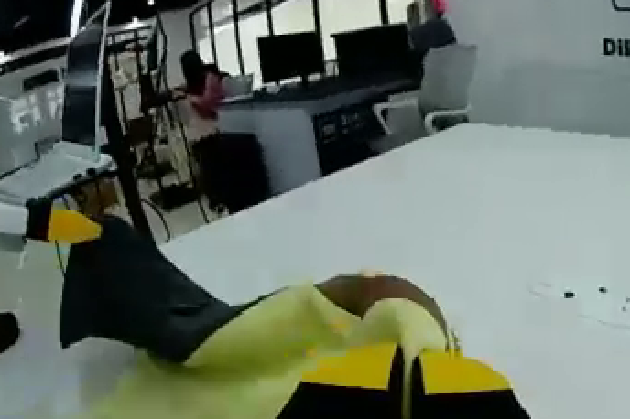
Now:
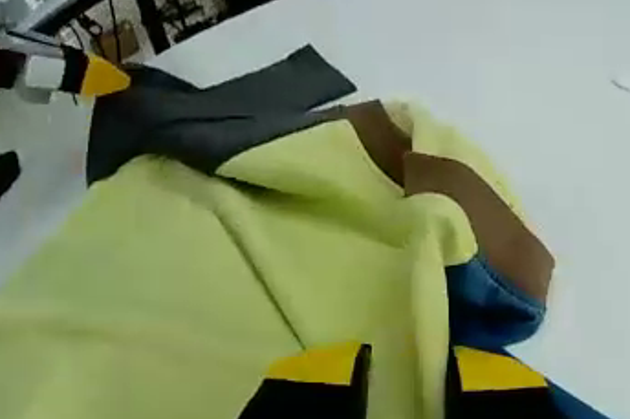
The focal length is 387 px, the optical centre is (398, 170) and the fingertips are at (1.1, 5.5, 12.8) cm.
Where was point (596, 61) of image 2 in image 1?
[520, 266]
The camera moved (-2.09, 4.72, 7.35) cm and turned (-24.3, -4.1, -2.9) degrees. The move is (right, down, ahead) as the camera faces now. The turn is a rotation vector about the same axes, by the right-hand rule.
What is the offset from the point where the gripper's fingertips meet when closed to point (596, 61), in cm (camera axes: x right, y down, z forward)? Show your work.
In image 1: (520, 266)
Lens distortion: too large to triangulate
Estimated depth ≈ 27.9 cm
Right of the camera ≈ 16.2 cm
Down from the camera ≈ -9.0 cm
Offset = (right, down, depth) − fingertips = (16.2, -9.0, 27.9) − (1.1, 5.5, 12.8) = (15.1, -14.5, 15.1) cm
If I closed now, would that point be between the fingertips? no
